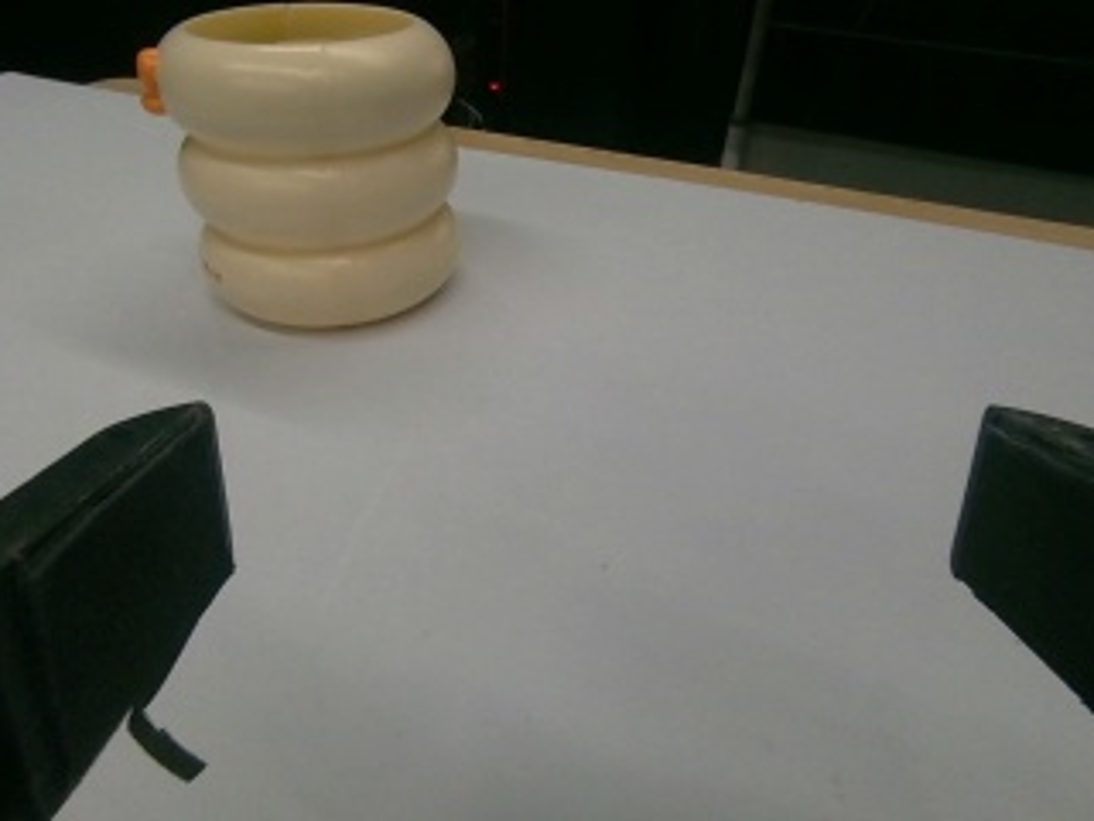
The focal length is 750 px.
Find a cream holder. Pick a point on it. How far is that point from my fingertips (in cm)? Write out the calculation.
Where the fingertips would meet: pixel (587, 453), depth ~ 11.2 cm
Cream holder: pixel (305, 87), depth ~ 22.6 cm
Ahead = object depth - fingertip depth = 22.6 - 11.2 = 11.4 cm
Right of the fingertips ~ -7.7 cm
Down from the fingertips ~ -10.5 cm
Total distance = sqrt(ahead**2 + right**2 + down**2) = sqrt(11.4**2 + (-7.7)**2 + (-10.5)**2) = 17.3 cm
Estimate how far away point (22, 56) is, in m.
1.25
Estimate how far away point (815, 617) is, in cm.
17.9
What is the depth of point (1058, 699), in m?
0.16
